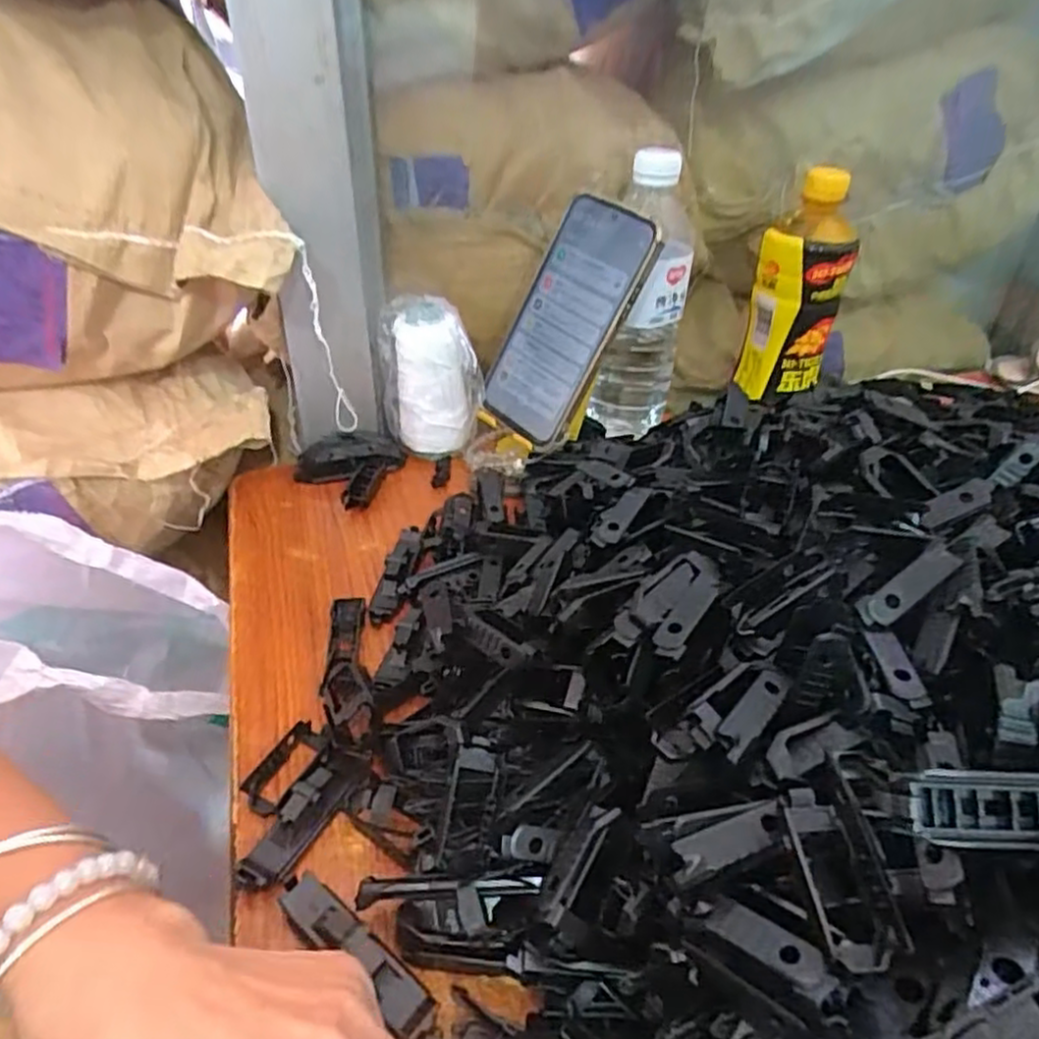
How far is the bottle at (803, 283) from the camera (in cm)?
55.7
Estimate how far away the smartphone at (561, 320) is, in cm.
50.0
